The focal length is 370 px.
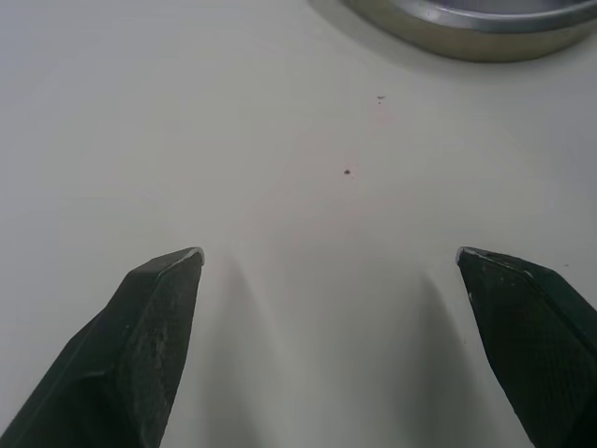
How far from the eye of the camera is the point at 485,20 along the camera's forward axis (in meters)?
0.136

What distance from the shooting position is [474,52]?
0.480 ft

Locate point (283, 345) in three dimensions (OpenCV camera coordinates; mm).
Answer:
(-4, 36, 111)

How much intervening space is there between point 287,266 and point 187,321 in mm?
40

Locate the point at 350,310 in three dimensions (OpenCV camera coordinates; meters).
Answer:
(0.016, 0.027, 0.114)

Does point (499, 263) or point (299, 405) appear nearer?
point (499, 263)

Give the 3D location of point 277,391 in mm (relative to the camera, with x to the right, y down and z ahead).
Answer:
(-6, 48, 105)

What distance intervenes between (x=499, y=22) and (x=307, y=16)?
8.4 cm

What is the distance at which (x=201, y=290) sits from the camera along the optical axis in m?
0.120

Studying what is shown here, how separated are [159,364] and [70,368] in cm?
1.7

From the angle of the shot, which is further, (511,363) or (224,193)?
(224,193)

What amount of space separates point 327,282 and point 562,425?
68 mm

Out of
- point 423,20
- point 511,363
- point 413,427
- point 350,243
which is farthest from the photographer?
point 423,20

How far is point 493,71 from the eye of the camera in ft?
0.491

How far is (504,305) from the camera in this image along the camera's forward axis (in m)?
0.078

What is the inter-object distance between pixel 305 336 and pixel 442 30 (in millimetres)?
127

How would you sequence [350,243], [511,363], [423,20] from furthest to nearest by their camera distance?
[423,20] > [350,243] > [511,363]

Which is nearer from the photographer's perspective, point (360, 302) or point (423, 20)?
point (360, 302)

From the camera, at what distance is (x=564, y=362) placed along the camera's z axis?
2.43 inches

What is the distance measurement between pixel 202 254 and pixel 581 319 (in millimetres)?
93

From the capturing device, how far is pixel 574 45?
0.153m

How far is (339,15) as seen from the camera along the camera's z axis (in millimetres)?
173

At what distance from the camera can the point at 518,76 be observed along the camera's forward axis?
0.485 feet
